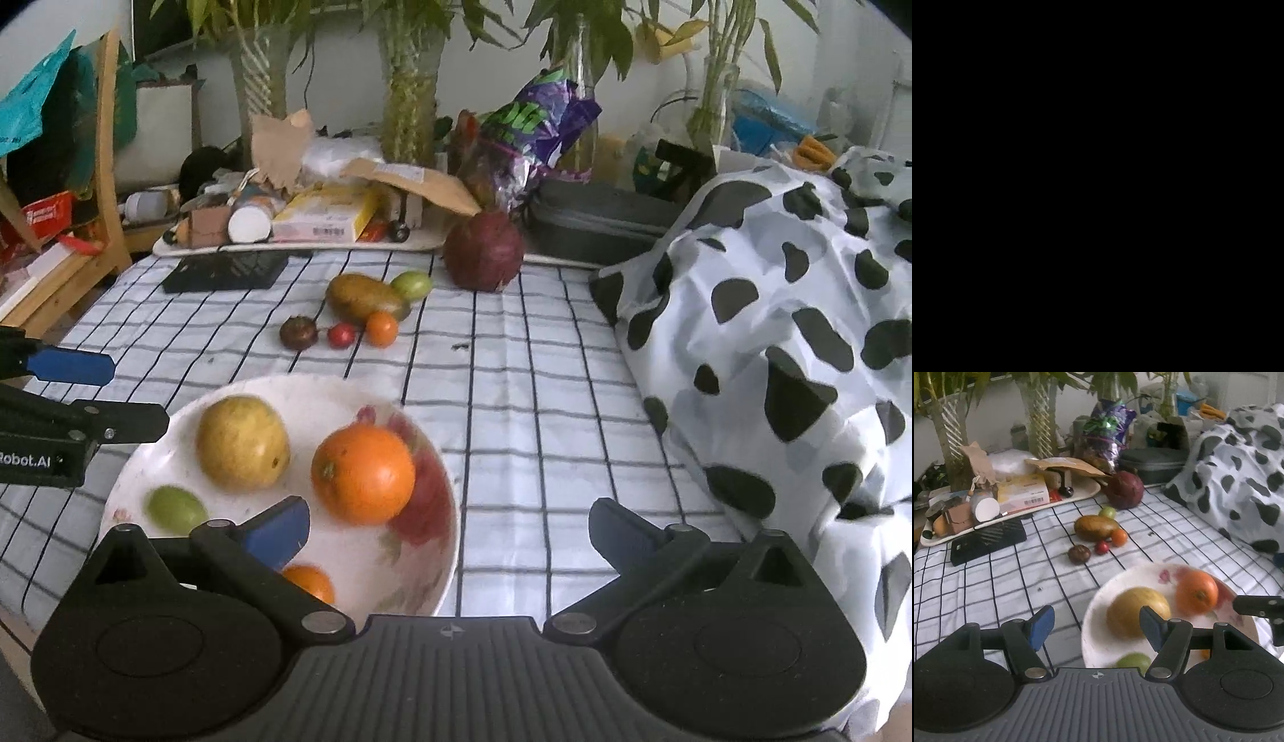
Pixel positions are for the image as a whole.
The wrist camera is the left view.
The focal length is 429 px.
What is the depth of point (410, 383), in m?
0.31
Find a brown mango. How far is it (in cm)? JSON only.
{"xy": [365, 297], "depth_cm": 33.7}
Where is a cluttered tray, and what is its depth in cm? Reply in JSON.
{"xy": [296, 229], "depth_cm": 45.7}
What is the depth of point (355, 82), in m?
0.84
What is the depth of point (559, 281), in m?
0.43
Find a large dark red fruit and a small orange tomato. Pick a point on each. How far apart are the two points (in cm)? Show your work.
Large dark red fruit: pixel (483, 257), depth ≈ 36.6 cm
Small orange tomato: pixel (380, 328), depth ≈ 32.5 cm
Gap in the image plane ≈ 11.0 cm
Depth gap = 36.6 − 32.5 = 4.1 cm
Total distance = √(gap in the image plane² + depth gap²) = √(11.0² + 4.1²) = 11.7 cm
